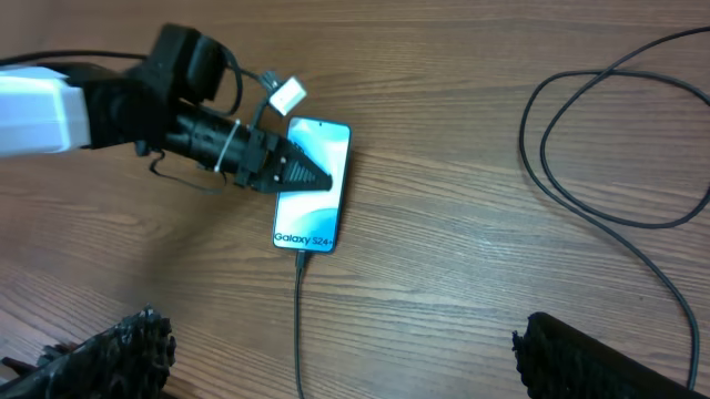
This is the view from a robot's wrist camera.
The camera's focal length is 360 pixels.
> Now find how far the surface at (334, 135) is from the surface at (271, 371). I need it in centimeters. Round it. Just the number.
30
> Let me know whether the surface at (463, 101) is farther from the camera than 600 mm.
no
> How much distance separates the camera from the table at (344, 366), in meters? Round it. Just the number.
0.41
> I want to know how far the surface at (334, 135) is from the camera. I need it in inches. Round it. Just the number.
17
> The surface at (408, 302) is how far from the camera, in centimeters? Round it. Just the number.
41
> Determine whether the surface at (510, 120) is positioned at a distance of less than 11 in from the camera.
no
